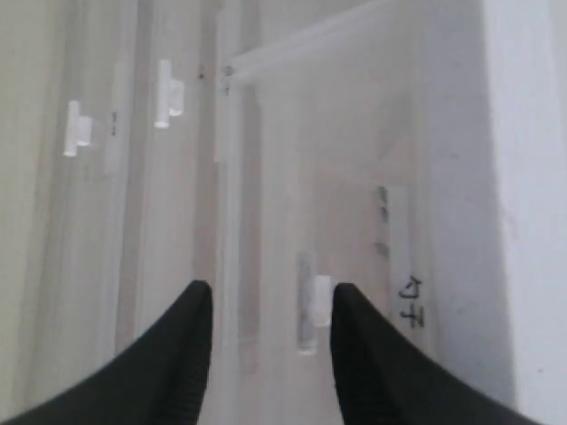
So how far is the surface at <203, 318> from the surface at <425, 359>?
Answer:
~4.8 centimeters
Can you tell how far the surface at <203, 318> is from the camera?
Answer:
~10.2 centimeters
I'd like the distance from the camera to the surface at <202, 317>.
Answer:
~10.0 centimeters
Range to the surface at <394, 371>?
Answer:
~7.8 centimeters
